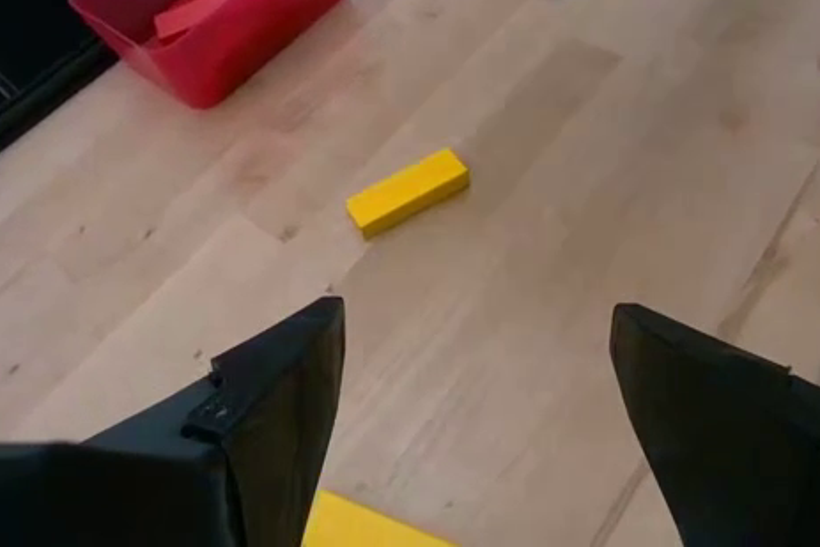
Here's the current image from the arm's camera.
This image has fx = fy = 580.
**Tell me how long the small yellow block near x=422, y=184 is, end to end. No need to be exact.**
Approximately 75 millimeters.

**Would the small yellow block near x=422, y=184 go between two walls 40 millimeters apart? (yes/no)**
Yes.

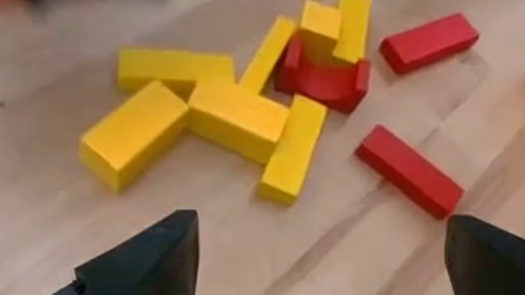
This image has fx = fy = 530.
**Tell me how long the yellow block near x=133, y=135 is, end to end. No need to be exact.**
Approximately 65 millimeters.

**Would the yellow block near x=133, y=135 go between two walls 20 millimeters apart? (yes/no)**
No.

